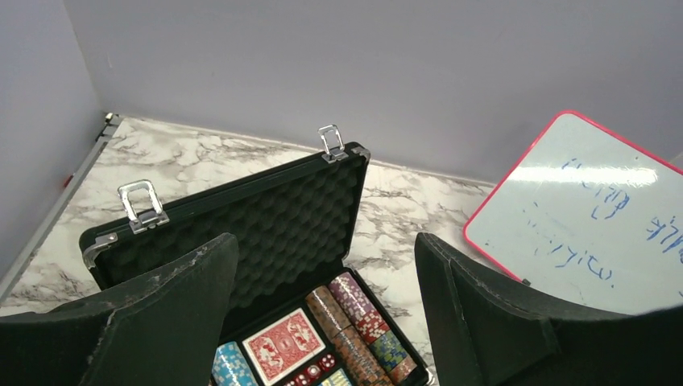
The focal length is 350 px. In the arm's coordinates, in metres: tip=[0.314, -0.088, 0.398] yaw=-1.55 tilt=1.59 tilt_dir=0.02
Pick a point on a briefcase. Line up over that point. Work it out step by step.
Briefcase: at (274, 213)
Going straight down, the gripper lands: below the picture
Offset right in the picture ~ -0.018 m
Offset up in the picture ~ 0.161 m
Picture right, in the arm's axes = (cos(yaw), sin(yaw)) = (cos(-1.55), sin(-1.55)) = (0.021, -1.000)
Picture up, in the arm's axes = (-sin(yaw), cos(yaw)) = (1.000, 0.021)
Move = offset right * picture right + offset up * picture up = -0.018 * (0.021, -1.000) + 0.161 * (1.000, 0.021) = (0.161, 0.021) m
Target = tip + move = (0.314, -0.088) + (0.161, 0.021) = (0.475, -0.067) m
Length of the move = sqrt(0.161**2 + 0.021**2) = 0.162 m
Already lined up (within 0.02 m)? 0.162 >= 0.02, so no
